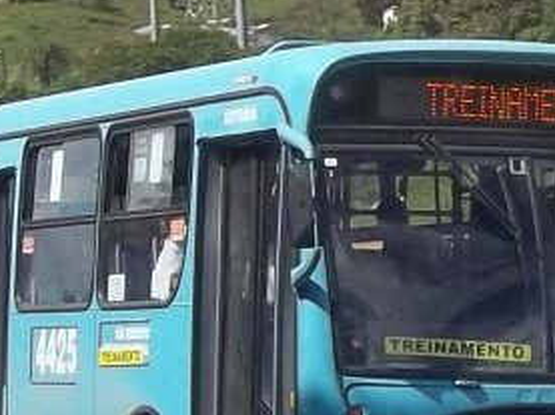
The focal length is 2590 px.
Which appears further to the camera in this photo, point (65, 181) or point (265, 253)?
point (65, 181)

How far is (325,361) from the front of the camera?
12694mm

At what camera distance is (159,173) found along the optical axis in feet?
47.7

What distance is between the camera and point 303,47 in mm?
13744

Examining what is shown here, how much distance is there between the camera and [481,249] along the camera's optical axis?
13.0 metres

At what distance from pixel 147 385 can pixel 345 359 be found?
1.90 m

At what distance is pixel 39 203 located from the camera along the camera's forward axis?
1607cm

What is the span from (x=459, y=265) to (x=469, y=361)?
1.62 feet

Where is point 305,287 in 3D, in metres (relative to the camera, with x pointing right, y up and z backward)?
(0.14, -0.40, -12.79)

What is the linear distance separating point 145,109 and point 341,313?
8.36 ft

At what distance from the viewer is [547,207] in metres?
13.2

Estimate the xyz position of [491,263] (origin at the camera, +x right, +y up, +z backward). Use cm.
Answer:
(107, -28, -1300)

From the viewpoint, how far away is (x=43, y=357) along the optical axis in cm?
1573

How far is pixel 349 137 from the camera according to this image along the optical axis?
13.1 meters

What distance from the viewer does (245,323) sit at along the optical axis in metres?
13.4

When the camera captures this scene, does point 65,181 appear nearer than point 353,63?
No

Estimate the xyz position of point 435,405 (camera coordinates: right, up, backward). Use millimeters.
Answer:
(779, -976, -12742)

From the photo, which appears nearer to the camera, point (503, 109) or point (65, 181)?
point (503, 109)

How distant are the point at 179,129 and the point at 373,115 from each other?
1601 millimetres

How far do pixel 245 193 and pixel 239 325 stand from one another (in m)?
0.72

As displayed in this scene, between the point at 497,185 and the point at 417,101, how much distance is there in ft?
1.97
